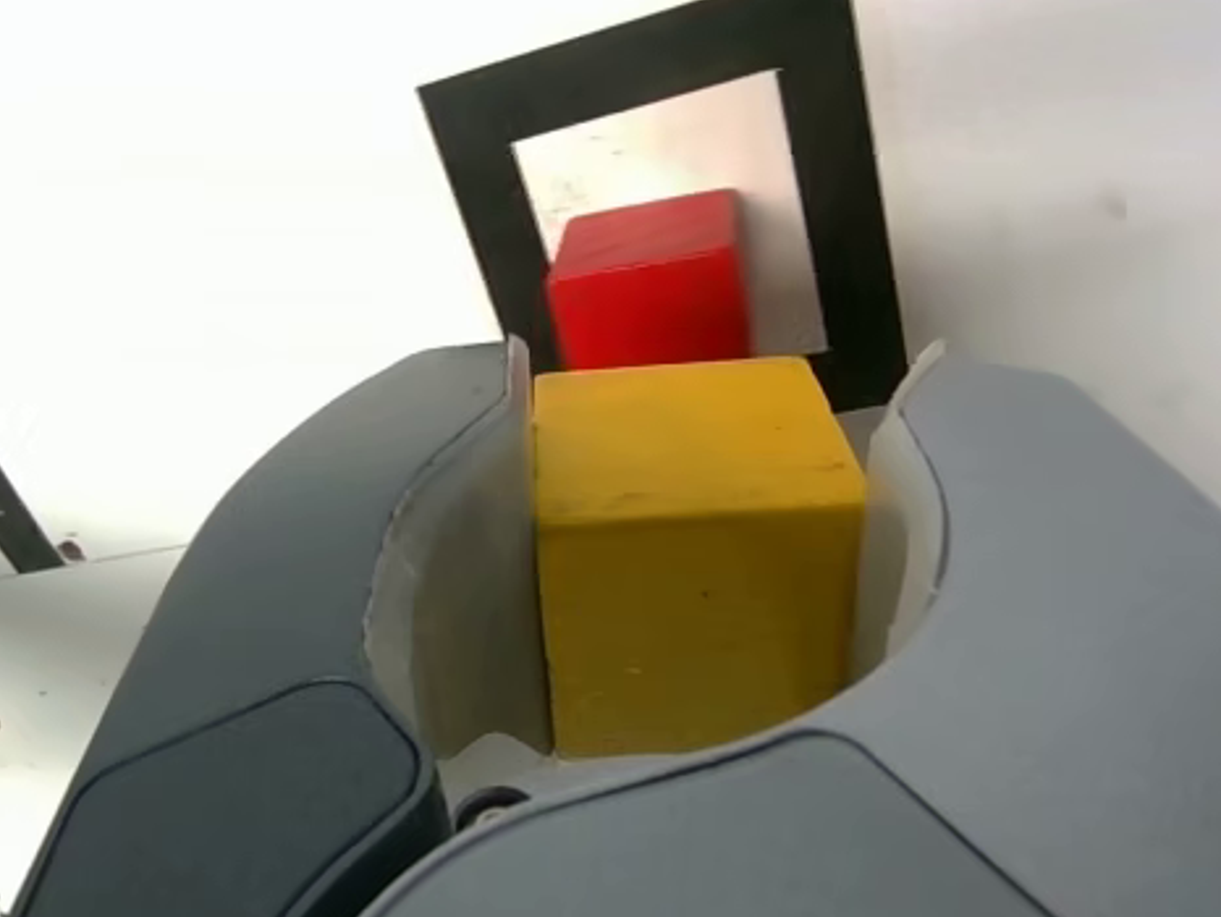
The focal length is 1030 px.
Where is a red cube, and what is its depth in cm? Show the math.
Position in the image: (648, 279)
Opposite edges: (548, 293), (741, 273)
Apparent size = sqrt((741 - 548)^2 + (293 - 273)^2) = 194 px
True size ≈ 4.0 cm
Distance from the camera = focal length * true size / apparent size = 1030 * 4.0 / 194 = 21.2 cm
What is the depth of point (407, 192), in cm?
25.1
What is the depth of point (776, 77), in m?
0.224
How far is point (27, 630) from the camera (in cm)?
35.3
